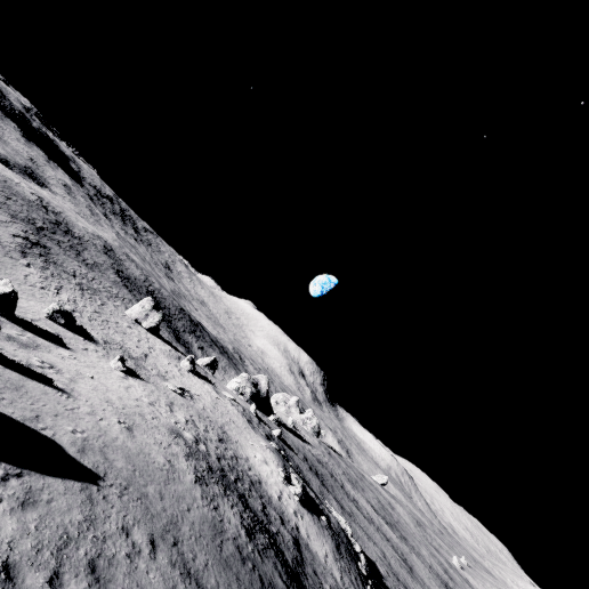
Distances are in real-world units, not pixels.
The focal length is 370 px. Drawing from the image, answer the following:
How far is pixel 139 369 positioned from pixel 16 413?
83.9ft

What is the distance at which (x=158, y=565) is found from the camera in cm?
1046

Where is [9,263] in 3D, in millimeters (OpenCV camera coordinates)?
(-33036, -3551, 40831)

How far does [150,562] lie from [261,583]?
6.61m

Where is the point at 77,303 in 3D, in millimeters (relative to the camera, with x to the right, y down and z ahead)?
(-28363, 1200, 46191)

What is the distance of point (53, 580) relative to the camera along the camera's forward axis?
24.7 feet

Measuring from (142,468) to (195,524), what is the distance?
3.17 meters

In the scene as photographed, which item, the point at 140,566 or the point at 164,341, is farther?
the point at 164,341

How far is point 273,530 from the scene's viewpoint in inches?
866

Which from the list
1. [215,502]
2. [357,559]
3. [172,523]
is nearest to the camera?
[172,523]

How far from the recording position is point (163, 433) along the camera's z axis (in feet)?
70.6

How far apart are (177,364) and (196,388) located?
334 inches

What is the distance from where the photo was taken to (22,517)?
8.34m

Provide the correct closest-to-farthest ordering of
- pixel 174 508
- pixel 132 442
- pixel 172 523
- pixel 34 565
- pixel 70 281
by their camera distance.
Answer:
1. pixel 34 565
2. pixel 172 523
3. pixel 174 508
4. pixel 132 442
5. pixel 70 281

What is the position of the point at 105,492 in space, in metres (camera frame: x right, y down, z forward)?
(-6.24, 6.53, 11.68)

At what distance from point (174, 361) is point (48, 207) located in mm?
51696

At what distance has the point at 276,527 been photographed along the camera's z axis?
22958 mm

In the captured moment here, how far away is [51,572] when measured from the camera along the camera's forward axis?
25.1 ft

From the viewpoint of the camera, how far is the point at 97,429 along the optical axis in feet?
50.1

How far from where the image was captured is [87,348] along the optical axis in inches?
1220

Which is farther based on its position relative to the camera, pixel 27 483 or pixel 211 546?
pixel 211 546

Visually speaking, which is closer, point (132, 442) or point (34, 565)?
point (34, 565)

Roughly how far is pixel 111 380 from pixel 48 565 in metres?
19.8
